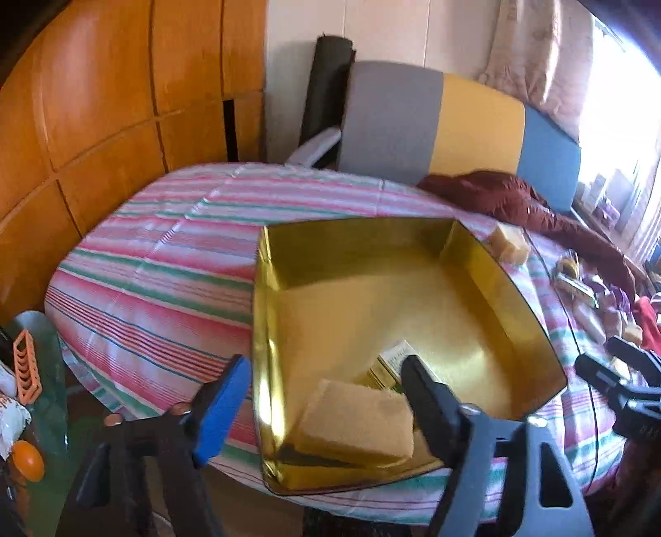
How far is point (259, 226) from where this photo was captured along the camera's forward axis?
14.82 inches

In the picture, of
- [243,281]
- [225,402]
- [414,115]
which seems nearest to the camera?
[225,402]

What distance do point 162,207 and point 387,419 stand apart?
0.528 meters

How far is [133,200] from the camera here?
1.513 ft

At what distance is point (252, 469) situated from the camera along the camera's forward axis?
15.8 centimetres

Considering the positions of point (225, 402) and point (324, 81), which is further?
point (324, 81)

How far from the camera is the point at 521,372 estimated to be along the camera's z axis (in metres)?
0.214

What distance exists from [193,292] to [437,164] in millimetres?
984

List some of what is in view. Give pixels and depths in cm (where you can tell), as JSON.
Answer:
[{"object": "tan sponge", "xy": [357, 421], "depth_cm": 14.2}, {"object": "orange rack", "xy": [29, 364]}, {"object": "gold tray", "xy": [475, 264], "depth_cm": 29.8}, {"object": "small printed carton", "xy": [397, 355]}]

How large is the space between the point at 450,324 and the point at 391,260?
0.117m

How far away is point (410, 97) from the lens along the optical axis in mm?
751

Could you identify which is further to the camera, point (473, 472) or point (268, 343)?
point (268, 343)

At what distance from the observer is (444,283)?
308mm

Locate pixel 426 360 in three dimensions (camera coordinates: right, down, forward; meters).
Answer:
(0.102, 0.072, 0.234)

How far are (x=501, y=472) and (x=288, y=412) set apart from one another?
0.694ft

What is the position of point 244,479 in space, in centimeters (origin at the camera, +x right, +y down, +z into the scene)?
(-6.4, 15.1, 15.1)

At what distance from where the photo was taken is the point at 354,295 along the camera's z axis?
0.289m

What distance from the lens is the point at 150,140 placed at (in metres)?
0.559
